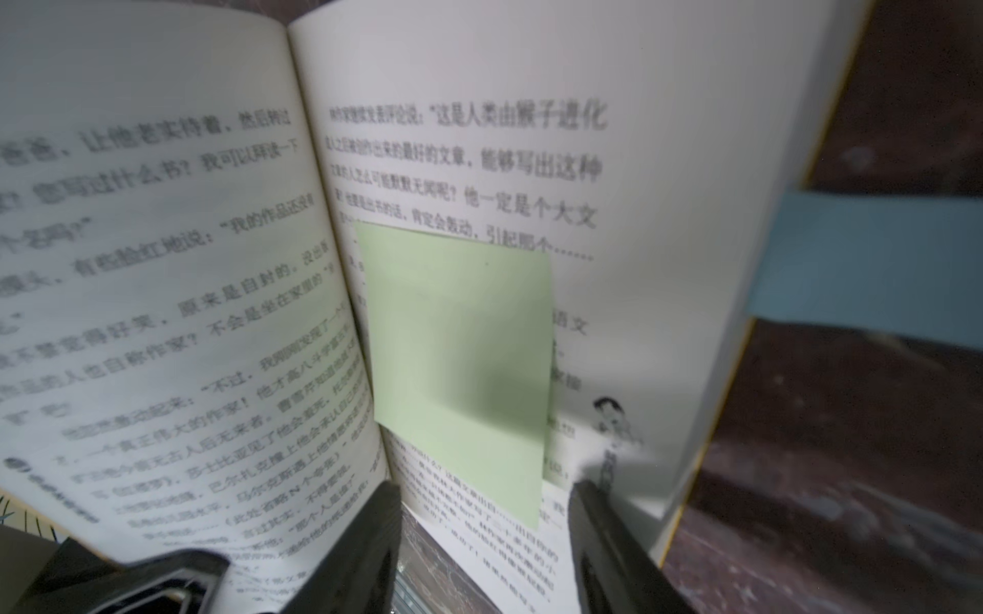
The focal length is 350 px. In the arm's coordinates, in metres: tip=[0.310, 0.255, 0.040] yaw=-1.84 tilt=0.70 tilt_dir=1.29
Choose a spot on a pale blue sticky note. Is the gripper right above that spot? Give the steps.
Pale blue sticky note: at (875, 263)
Where the gripper would land: (515, 463)
Error right in the image ≈ 0.053 m
Error up in the image ≈ 0.070 m
Image right, in the arm's axes = (cos(yaw), sin(yaw)) = (cos(-1.84), sin(-1.84)) = (-0.266, -0.964)
Image up, in the arm's axes = (-sin(yaw), cos(yaw)) = (0.964, -0.266)
Move = error right · image right + error up · image up = 0.053 · (-0.266, -0.964) + 0.070 · (0.964, -0.266) = (0.053, -0.070) m
Goal = tip + move = (0.310, 0.255) + (0.053, -0.070) = (0.363, 0.185) m
Length of the move = √(0.053² + (-0.070)²) = 0.088 m
Lined up (within 0.02 m)? 0.088 ≥ 0.02, so no
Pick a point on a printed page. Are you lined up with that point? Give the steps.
Printed page: at (186, 399)
Where the gripper would land: (515, 463)
Error right in the image ≈ -0.076 m
Error up in the image ≈ 0.019 m
Image right, in the arm's axes = (cos(yaw), sin(yaw)) = (cos(-1.84), sin(-1.84)) = (-0.266, -0.964)
Image up, in the arm's axes = (-sin(yaw), cos(yaw)) = (0.964, -0.266)
Move = error right · image right + error up · image up = -0.076 · (-0.266, -0.964) + 0.019 · (0.964, -0.266) = (0.039, 0.068) m
Goal = tip + move = (0.310, 0.255) + (0.039, 0.068) = (0.349, 0.323) m
Length of the move = √(0.039² + 0.068²) = 0.078 m
Lined up (within 0.02 m)? 0.078 ≥ 0.02, so no
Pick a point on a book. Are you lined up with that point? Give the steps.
Book: at (605, 135)
Where the gripper would land: (515, 463)
Error right in the image ≈ 0.014 m
Error up in the image ≈ 0.086 m
Image right, in the arm's axes = (cos(yaw), sin(yaw)) = (cos(-1.84), sin(-1.84)) = (-0.266, -0.964)
Image up, in the arm's axes = (-sin(yaw), cos(yaw)) = (0.964, -0.266)
Move = error right · image right + error up · image up = 0.014 · (-0.266, -0.964) + 0.086 · (0.964, -0.266) = (0.079, -0.036) m
Goal = tip + move = (0.310, 0.255) + (0.079, -0.036) = (0.389, 0.219) m
Length of the move = √(0.079² + (-0.036)²) = 0.087 m
Lined up (within 0.02 m)? 0.087 ≥ 0.02, so no
